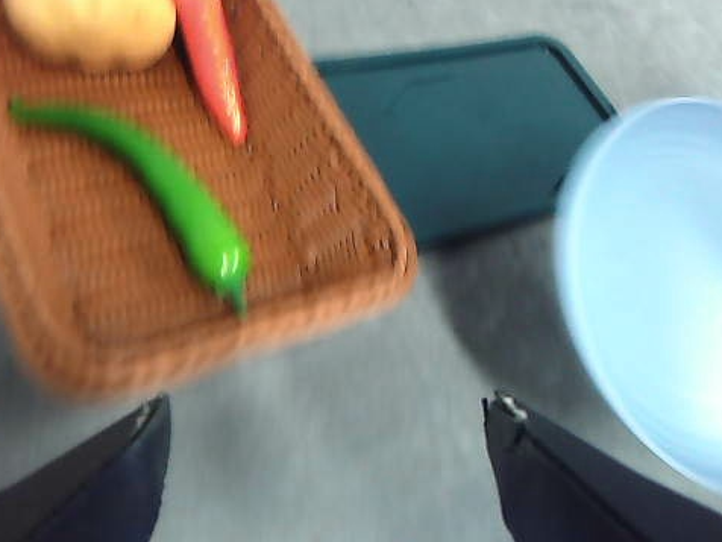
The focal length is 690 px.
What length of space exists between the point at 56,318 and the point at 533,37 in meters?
0.476

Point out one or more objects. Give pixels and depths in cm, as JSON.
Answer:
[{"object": "potato", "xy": [90, 6], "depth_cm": 37.0}, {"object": "pepper", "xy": [146, 178], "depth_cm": 36.3}]

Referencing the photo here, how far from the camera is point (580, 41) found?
2.094 ft

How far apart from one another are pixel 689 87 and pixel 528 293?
339 mm

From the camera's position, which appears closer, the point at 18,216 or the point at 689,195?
the point at 18,216

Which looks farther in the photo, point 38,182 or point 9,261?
point 38,182

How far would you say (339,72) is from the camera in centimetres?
50.1

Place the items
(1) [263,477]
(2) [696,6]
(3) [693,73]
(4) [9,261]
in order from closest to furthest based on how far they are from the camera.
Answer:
(4) [9,261]
(1) [263,477]
(3) [693,73]
(2) [696,6]

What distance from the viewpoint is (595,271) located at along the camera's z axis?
37.5 centimetres

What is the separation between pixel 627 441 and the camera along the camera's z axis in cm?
41.7

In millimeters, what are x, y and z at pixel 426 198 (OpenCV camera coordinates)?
(44, -49, 466)

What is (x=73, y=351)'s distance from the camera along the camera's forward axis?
0.895 ft

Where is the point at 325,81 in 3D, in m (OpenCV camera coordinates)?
(-0.026, -0.135, 0.492)

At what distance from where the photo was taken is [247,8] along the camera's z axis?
42.2 centimetres

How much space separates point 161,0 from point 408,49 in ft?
0.707

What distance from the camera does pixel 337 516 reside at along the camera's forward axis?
13.31 inches

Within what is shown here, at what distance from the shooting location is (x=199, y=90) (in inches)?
16.28

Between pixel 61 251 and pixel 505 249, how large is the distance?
27.9 centimetres
